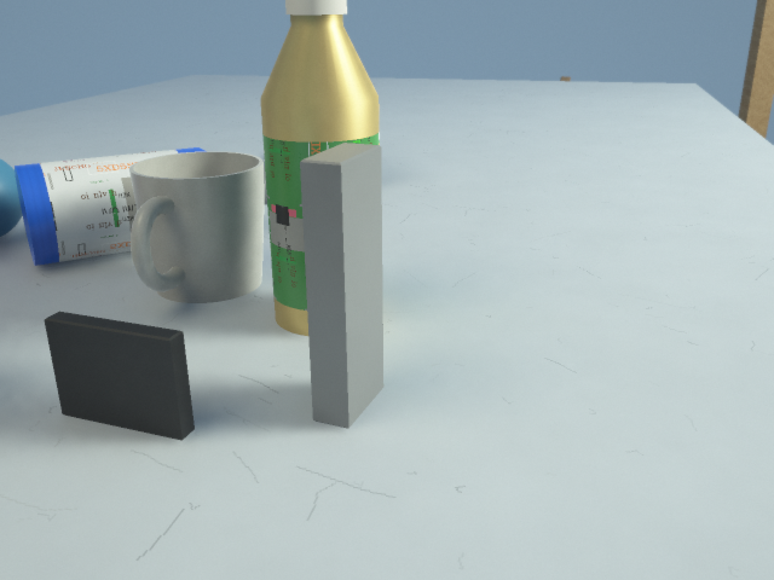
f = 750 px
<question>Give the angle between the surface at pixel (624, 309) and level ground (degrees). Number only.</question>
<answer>0</answer>
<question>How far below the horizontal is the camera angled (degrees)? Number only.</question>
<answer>22</answer>
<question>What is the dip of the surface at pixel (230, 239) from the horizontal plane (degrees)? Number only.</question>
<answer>85</answer>
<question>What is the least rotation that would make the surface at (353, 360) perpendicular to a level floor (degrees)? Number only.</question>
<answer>0</answer>
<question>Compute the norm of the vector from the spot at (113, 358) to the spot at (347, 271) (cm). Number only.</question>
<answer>10</answer>
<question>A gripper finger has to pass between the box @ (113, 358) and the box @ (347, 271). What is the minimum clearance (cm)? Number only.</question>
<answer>5</answer>
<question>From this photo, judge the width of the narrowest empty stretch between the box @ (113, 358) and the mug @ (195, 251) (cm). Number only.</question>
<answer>8</answer>
